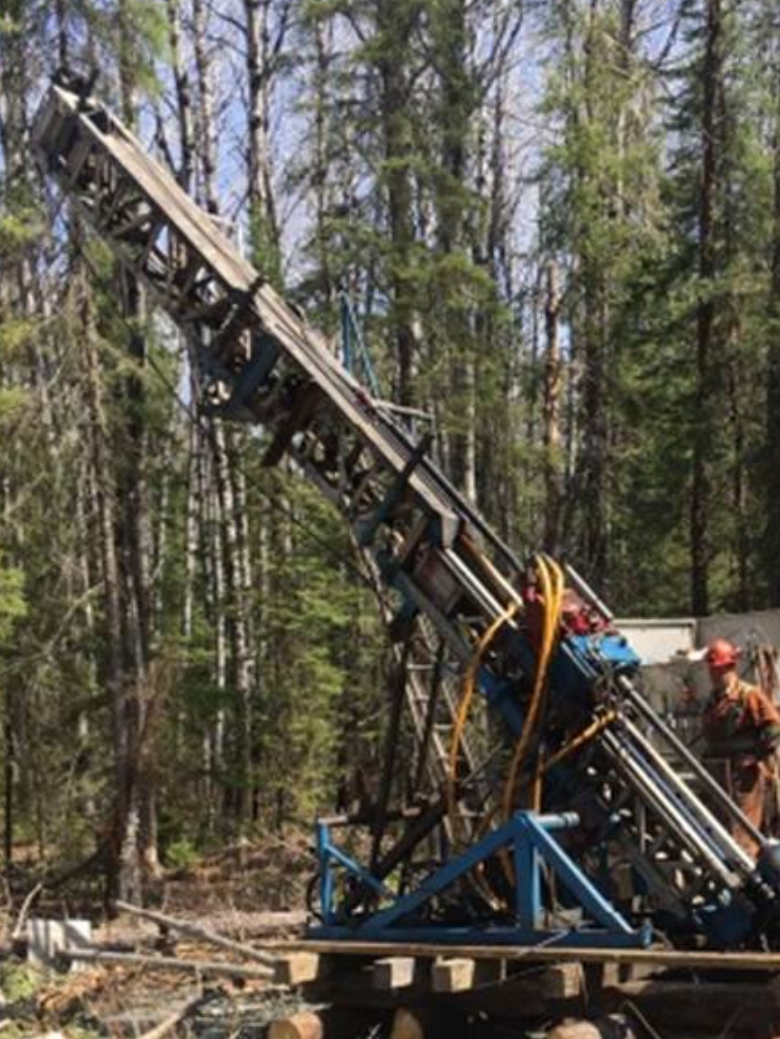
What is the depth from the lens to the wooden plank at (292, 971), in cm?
924.2
